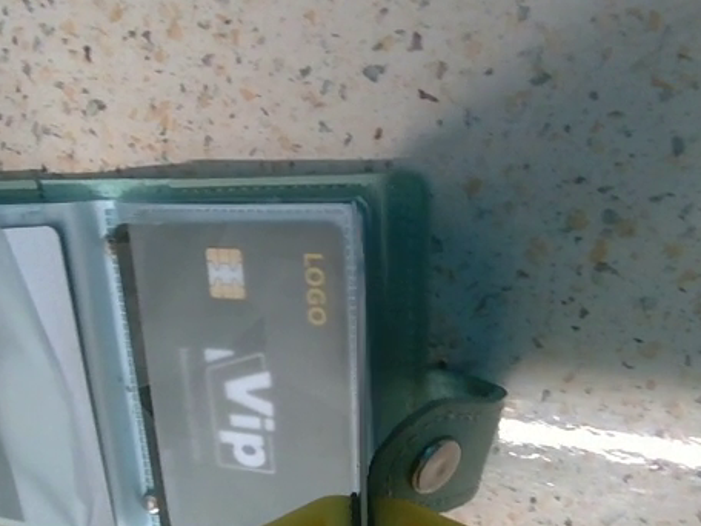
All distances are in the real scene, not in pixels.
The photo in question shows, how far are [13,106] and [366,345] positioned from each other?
112 mm

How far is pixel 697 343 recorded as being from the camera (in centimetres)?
10.8

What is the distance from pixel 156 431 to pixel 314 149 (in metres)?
0.079

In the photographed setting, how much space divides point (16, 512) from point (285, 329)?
115mm

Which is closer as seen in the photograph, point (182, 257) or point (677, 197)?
point (677, 197)

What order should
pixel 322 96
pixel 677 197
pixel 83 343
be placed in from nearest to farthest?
pixel 677 197 → pixel 322 96 → pixel 83 343

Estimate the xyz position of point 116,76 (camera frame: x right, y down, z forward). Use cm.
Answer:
(-5.5, -4.3, 14.4)

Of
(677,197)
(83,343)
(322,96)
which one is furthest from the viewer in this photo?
(83,343)

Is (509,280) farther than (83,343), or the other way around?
(83,343)

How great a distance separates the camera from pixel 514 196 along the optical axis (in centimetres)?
11.5

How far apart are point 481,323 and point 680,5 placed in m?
0.065

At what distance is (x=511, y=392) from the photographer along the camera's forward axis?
12.3cm

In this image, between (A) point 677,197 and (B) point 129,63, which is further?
(B) point 129,63

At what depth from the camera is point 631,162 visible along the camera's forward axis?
10.7 centimetres

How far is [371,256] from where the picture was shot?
0.398 feet

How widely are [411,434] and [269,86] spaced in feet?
0.253

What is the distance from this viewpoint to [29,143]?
0.158 m

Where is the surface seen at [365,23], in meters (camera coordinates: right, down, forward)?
(0.003, -0.046, 0.120)

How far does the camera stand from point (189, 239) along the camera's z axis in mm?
130

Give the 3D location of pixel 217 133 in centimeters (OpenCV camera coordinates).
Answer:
(-3.0, -2.9, 13.7)

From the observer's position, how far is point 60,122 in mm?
153

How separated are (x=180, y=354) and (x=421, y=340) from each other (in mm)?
55

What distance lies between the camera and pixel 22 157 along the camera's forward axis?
16.0 cm
